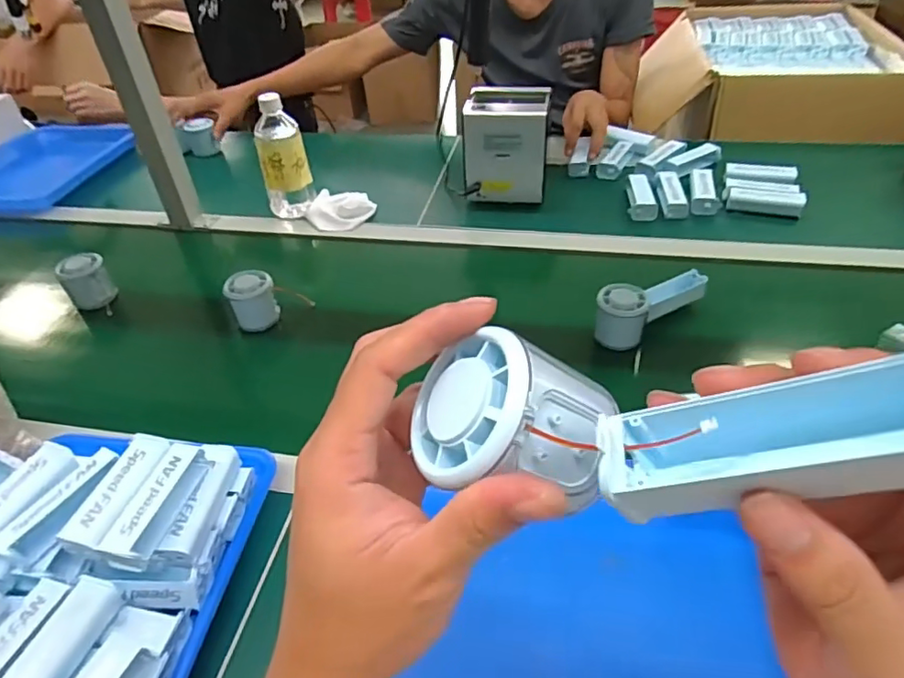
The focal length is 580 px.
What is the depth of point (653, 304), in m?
0.670
